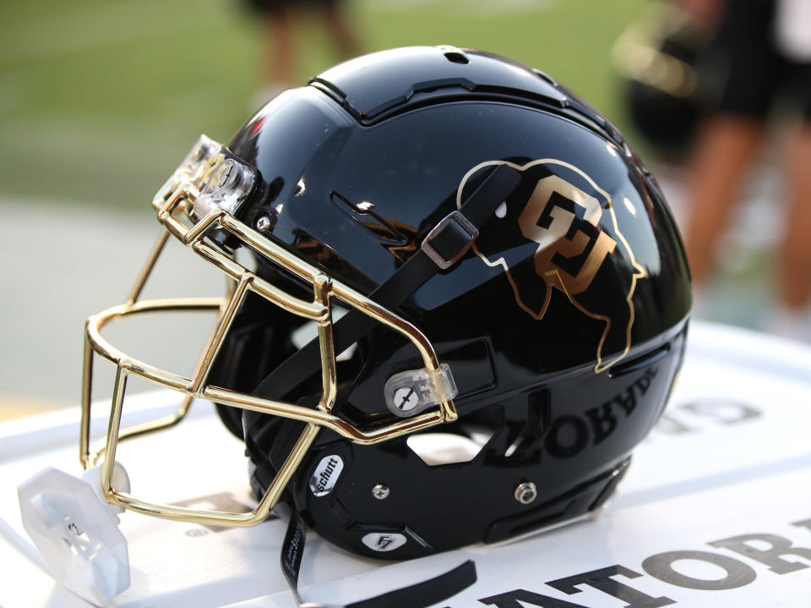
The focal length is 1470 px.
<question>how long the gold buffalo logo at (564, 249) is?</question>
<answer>Approx. 13.0 cm.</answer>
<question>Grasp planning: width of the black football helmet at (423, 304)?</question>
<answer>Approx. 28.7 cm.</answer>
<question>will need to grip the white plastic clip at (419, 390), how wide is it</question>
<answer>Approx. 2.3 cm.</answer>
